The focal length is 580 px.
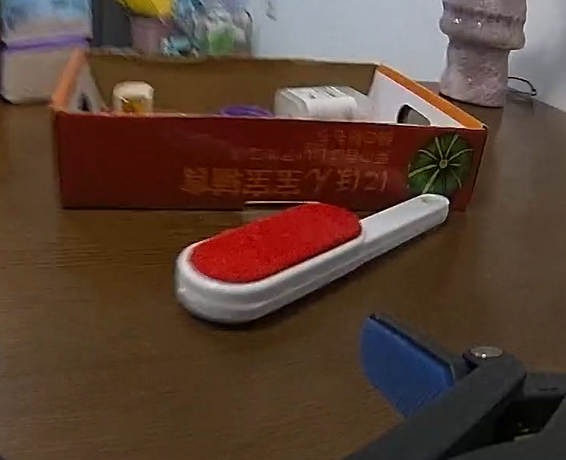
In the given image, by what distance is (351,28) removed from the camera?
1.58 m

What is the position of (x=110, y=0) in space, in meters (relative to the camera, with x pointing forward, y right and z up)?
(2.877, -0.916, 1.247)

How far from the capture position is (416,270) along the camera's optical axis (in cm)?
37.2

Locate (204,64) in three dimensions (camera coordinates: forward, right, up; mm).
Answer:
(576, -79, 169)

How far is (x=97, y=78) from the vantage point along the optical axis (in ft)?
1.80

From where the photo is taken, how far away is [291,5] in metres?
1.88

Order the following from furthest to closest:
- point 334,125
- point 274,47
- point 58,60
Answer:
point 274,47 > point 58,60 > point 334,125

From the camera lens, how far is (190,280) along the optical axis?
291 mm

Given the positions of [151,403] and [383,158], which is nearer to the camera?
[151,403]

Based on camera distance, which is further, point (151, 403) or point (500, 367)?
point (151, 403)

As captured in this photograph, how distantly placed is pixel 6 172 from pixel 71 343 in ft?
0.73

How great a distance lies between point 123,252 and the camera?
0.34 m

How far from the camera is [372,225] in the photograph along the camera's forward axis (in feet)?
1.22

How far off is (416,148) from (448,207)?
0.214 feet

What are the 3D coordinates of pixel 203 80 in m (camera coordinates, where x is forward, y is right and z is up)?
(0.580, -0.080, 0.154)

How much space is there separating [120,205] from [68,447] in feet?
0.70

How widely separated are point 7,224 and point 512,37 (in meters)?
0.73

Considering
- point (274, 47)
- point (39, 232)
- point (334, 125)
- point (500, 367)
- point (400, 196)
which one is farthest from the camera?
point (274, 47)

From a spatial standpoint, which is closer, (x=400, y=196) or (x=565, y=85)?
(x=400, y=196)

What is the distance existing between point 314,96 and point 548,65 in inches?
23.53

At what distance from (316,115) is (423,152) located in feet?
0.49

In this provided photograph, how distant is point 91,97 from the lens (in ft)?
1.66

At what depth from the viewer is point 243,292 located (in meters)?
0.28
